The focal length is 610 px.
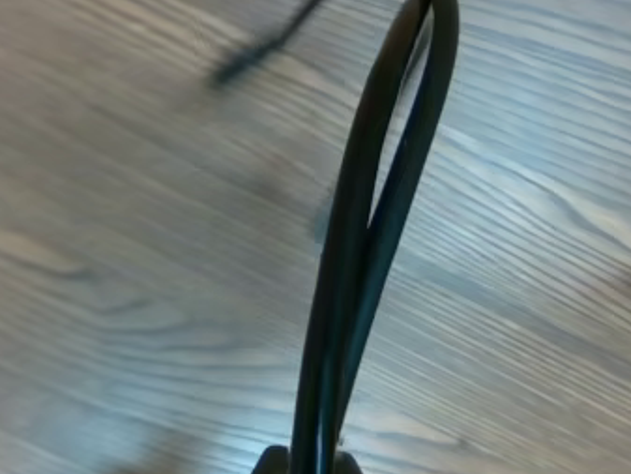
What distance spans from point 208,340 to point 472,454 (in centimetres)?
17.8

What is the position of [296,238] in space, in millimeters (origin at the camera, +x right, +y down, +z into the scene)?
(-11, 1, 356)

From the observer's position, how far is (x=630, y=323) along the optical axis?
358 mm

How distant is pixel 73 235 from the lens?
35.9cm

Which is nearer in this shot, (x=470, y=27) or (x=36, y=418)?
(x=470, y=27)

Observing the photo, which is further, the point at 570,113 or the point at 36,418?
the point at 36,418

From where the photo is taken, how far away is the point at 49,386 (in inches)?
14.68

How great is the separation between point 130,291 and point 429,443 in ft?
0.674

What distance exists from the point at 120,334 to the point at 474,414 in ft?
0.727

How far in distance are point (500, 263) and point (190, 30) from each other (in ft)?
0.722

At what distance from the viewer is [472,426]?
0.369 metres

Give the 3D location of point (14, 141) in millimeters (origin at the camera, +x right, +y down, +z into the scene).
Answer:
(-174, -55, 353)

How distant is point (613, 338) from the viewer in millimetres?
359

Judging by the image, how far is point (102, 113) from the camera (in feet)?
1.146

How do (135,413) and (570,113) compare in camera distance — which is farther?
(135,413)

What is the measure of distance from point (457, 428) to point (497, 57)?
0.219 meters

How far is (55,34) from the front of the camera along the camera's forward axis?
1.129 ft

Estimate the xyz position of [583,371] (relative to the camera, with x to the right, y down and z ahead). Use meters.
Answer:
(0.162, 0.082, 0.363)

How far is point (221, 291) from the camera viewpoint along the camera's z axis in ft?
1.186

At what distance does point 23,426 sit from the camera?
377mm

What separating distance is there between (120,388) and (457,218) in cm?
22.9
